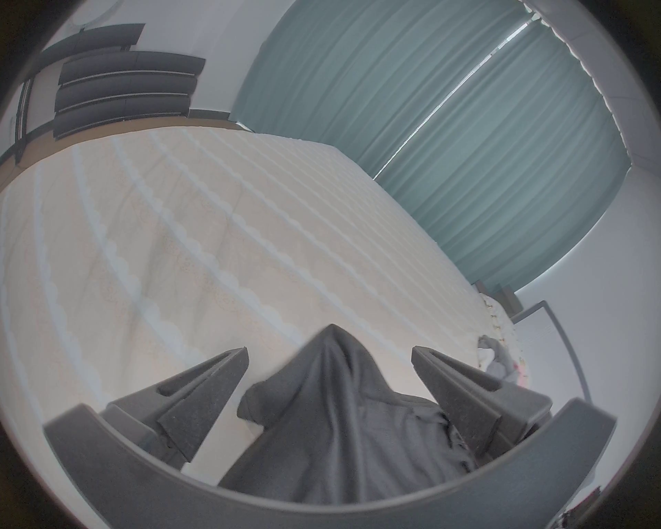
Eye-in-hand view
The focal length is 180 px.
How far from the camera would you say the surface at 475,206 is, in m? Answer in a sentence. The z-distance from the camera to the surface at 475,206 is 1.075 m.
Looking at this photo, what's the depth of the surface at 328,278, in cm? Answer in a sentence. The camera sees the surface at 328,278 at a depth of 25.8 cm.
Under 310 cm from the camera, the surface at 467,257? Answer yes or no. Yes
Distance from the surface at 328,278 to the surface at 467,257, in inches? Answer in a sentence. A straight line from the surface at 467,257 to the surface at 328,278 would be 61.5 in long.
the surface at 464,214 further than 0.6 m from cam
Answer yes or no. Yes
